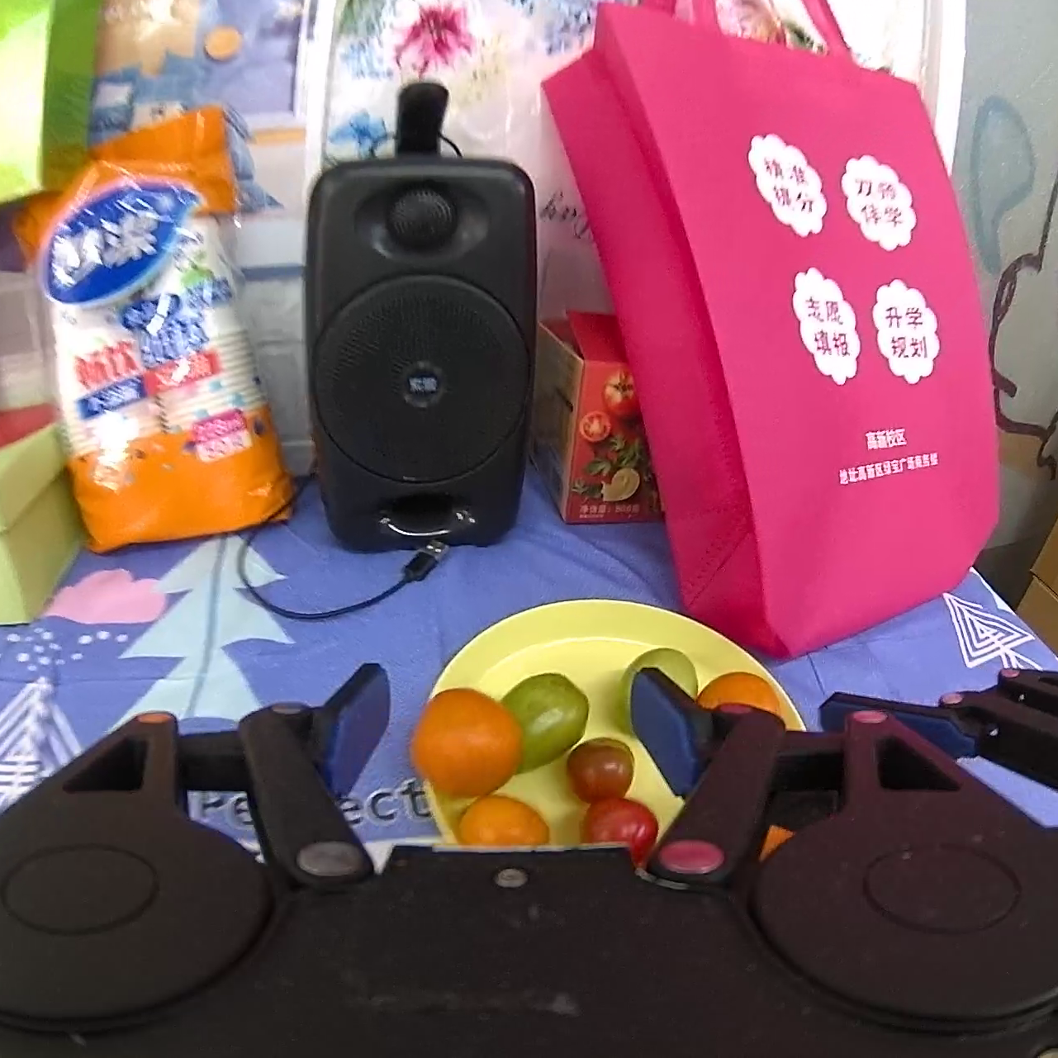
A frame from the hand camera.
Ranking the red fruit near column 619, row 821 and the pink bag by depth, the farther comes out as the pink bag.
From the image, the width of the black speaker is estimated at 123 mm.
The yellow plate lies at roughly 325 mm from the camera.
